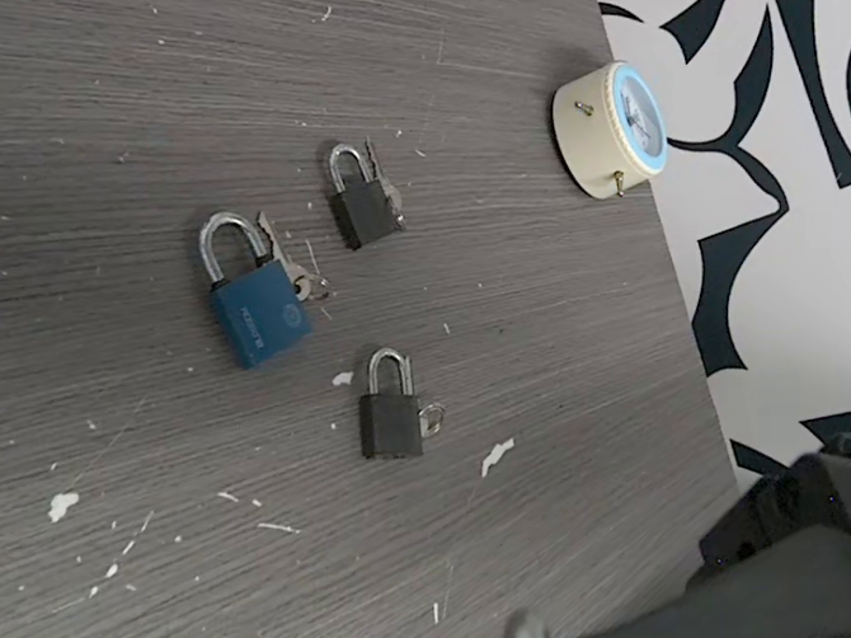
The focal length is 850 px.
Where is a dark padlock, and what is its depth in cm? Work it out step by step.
Pixel: (402, 416)
Opposite edges: (400, 353), (400, 456)
Apparent size = 456 - 353 = 103 px
True size ≈ 5.0 cm
Distance = focal length × true size / apparent size = 850 × 5.0 / 103 = 41.3 cm
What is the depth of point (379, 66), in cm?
49.5
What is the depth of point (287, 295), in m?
0.38
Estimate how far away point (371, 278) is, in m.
0.44
